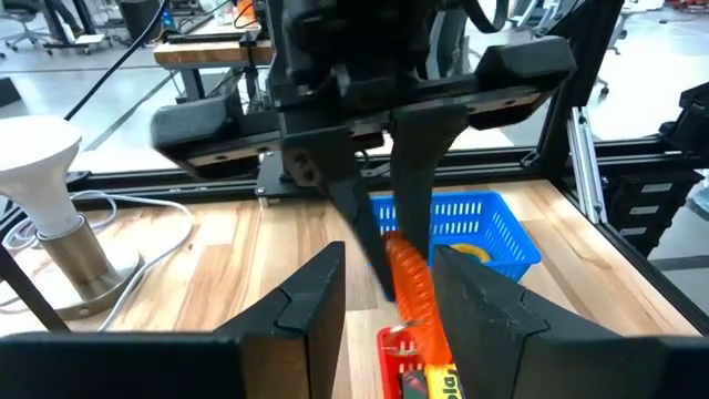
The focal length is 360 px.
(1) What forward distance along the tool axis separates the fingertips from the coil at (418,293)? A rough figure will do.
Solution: Roughly 2 cm.
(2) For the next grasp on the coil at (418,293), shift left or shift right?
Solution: Easy: right.
